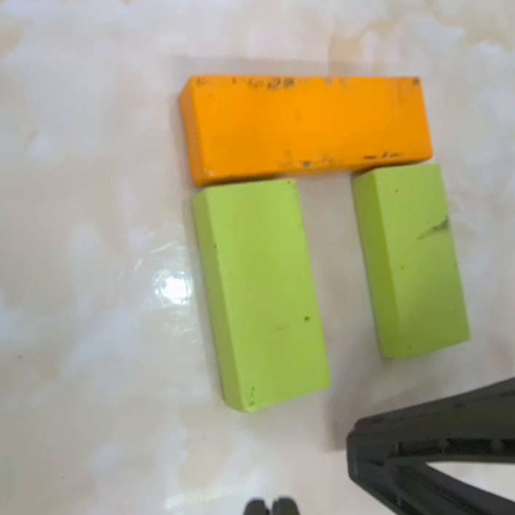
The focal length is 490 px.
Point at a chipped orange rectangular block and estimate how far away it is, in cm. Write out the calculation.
Location: (267, 126)
Edges: (301, 77), (311, 172)
Size in the image = √((311 - 301)² + (172 - 77)²) = 96 px
True size ≈ 2.8 cm
Distance = focal length × true size / size in the image = 490 × 2.8 / 96 = 14.3 cm
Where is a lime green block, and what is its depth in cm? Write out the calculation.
Location: (262, 301)
Edges: (243, 184), (279, 401)
Size in the image = √((279 - 243)² + (401 - 184)²) = 220 px
True size ≈ 5.9 cm
Distance = focal length × true size / size in the image = 490 × 5.9 / 220 = 13.1 cm
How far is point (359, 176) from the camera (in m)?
0.173
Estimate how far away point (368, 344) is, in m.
0.171
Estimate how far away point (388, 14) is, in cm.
19.1
